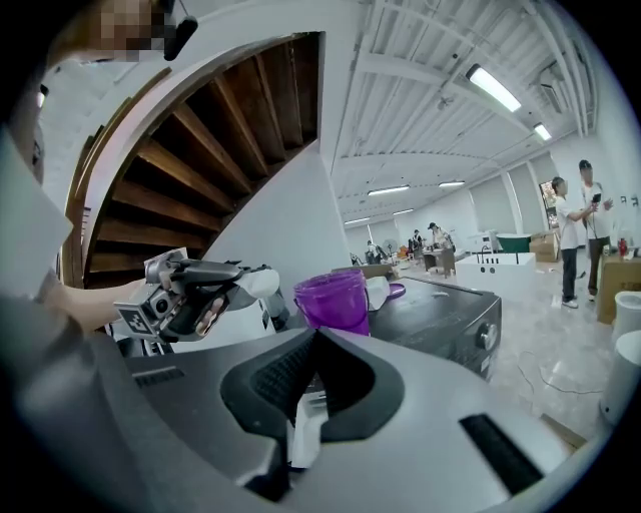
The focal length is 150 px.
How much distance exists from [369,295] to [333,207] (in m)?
1.404

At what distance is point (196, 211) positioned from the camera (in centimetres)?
115.7

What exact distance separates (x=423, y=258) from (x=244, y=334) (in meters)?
4.725

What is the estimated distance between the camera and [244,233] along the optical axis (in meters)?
1.566

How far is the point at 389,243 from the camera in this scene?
13.811ft

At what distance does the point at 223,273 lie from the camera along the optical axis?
7.37 inches

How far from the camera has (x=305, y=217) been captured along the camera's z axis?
166.0 cm

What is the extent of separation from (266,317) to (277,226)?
1.157 metres

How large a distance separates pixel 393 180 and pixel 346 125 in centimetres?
258.1

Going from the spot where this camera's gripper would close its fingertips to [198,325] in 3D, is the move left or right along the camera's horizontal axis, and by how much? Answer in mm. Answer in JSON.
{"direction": "left", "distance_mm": 151}

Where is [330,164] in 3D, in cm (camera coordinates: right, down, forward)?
(13.7, -136.1, 210.6)

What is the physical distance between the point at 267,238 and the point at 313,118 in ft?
4.802

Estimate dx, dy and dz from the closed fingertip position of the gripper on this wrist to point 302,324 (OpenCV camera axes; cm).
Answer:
(-5.7, 19.4, 39.7)

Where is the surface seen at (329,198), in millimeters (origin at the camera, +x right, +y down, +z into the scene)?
(94, -646, 1705)

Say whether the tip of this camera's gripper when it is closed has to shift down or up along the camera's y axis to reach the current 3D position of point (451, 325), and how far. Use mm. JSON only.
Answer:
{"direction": "down", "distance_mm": 106}

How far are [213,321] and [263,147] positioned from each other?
5.448ft

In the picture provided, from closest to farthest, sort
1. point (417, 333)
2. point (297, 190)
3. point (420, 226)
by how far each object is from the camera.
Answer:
1. point (417, 333)
2. point (297, 190)
3. point (420, 226)

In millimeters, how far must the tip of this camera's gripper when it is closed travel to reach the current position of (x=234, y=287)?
146

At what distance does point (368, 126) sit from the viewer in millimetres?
1644

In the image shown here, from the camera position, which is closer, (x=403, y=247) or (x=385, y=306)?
(x=385, y=306)

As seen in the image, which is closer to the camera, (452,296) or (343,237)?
(452,296)

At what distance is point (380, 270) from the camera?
4.113 feet

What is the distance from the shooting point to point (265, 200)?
1591 mm

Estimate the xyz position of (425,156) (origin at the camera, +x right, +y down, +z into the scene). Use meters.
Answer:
(2.145, -2.006, 2.432)

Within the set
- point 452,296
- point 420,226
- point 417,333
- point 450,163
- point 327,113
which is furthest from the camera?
point 420,226

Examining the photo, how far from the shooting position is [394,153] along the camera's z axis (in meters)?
2.369

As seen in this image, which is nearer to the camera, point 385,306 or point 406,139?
point 385,306
